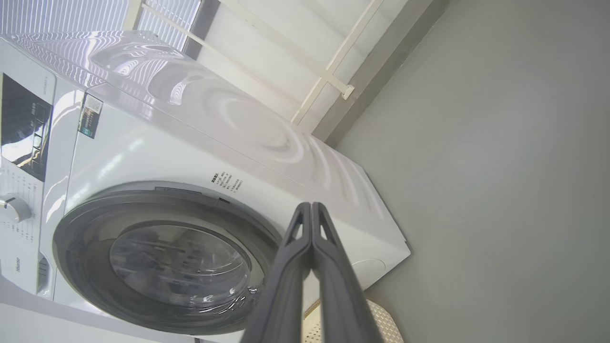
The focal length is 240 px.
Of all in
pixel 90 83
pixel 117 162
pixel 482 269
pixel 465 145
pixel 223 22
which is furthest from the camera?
pixel 223 22

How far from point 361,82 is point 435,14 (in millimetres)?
404

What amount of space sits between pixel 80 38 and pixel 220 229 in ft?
1.418

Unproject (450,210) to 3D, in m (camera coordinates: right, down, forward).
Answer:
(0.359, 0.047, 0.564)

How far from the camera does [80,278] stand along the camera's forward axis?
1.563 feet

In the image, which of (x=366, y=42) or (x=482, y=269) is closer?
(x=482, y=269)

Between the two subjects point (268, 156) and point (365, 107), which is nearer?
point (268, 156)

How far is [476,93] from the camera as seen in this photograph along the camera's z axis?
2.121 feet

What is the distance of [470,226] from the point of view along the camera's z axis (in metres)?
0.506

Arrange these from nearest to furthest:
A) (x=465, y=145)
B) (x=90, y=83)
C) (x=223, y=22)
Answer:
(x=90, y=83) < (x=465, y=145) < (x=223, y=22)

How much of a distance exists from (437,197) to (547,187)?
223mm

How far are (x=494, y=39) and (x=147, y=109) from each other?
94.1 cm

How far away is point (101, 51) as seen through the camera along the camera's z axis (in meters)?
0.410

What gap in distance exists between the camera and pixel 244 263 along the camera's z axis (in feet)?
1.810

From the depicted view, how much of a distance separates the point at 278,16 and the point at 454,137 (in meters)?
0.989

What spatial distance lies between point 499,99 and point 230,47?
1157mm

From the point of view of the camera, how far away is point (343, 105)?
1243 millimetres

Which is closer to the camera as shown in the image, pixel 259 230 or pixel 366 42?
pixel 259 230

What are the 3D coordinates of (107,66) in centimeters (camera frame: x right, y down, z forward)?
(-33.6, -21.4, 38.8)

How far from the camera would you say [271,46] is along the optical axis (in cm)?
117.0

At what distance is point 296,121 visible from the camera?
4.399ft

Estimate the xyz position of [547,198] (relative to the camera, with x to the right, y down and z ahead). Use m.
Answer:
(0.444, 0.014, 0.404)

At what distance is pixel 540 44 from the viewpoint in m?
0.537
